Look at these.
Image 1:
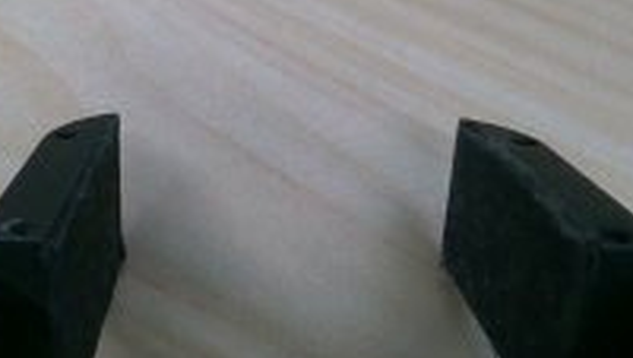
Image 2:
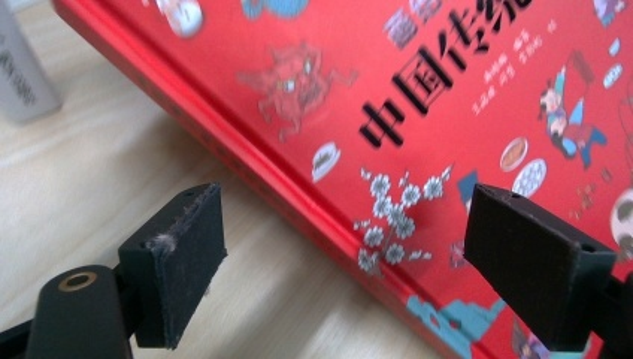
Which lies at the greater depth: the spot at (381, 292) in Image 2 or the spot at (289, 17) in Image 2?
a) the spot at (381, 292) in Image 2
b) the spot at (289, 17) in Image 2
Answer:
a
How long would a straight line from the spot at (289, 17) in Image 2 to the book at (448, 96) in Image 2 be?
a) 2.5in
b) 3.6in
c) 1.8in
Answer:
a
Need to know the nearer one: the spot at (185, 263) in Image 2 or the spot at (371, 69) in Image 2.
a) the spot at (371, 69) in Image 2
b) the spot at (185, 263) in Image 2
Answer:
b
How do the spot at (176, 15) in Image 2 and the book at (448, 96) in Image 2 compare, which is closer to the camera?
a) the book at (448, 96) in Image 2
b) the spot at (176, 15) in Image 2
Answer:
b
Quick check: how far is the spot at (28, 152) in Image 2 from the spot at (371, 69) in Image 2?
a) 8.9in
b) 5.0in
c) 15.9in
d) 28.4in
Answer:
b
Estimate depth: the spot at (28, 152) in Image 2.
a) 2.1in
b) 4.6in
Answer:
b
